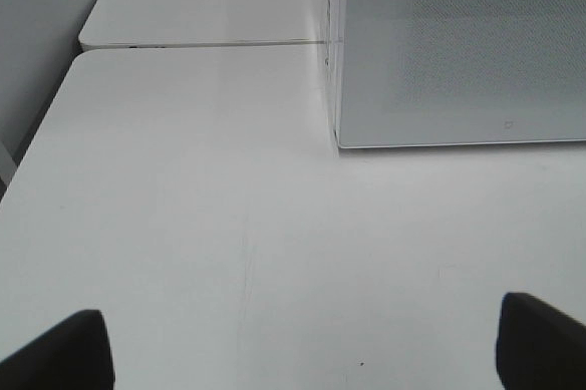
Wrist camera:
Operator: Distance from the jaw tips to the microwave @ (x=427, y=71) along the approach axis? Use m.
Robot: 0.38 meters
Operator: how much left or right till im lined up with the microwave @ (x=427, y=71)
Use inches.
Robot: 5 inches to the right
